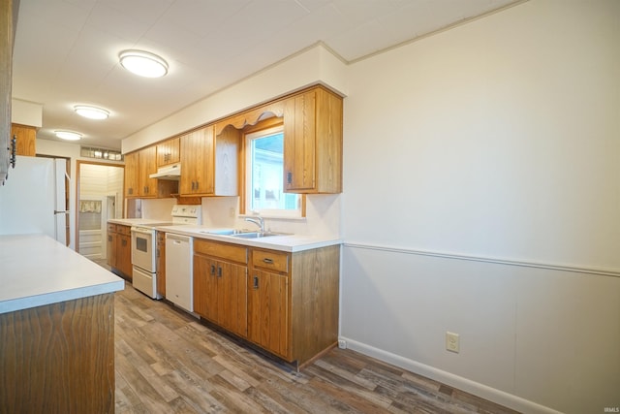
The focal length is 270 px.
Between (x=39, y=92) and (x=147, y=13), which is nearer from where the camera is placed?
(x=147, y=13)

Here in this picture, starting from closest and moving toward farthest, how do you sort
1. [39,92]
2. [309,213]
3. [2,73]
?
[2,73]
[309,213]
[39,92]

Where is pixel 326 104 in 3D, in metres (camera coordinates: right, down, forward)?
(0.14, -0.85, 2.23)

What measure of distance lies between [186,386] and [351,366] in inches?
45.8

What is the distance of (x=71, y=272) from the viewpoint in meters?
1.13

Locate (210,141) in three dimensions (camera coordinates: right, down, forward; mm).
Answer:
(-1167, -775, 3180)

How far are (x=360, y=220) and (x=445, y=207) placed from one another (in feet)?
2.16

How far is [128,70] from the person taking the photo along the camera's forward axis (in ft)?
8.34

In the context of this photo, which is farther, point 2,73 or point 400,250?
point 400,250

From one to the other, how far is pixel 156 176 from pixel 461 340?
4122 mm

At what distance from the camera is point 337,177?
235 centimetres

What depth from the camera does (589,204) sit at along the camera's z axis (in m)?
1.43

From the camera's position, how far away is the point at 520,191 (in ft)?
5.30

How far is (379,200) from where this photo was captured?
2172 mm

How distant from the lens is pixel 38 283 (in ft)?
3.20

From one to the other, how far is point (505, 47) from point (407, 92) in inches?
24.1

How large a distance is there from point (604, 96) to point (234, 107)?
273cm

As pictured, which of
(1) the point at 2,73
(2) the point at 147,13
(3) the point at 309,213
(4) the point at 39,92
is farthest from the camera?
(4) the point at 39,92

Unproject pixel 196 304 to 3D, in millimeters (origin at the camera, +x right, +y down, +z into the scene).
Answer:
(-1141, 981, 2711)

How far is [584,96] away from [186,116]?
12.3 ft

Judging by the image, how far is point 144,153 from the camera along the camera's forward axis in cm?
454

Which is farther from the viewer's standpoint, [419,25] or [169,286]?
[169,286]

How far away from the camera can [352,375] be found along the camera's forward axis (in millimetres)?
1934
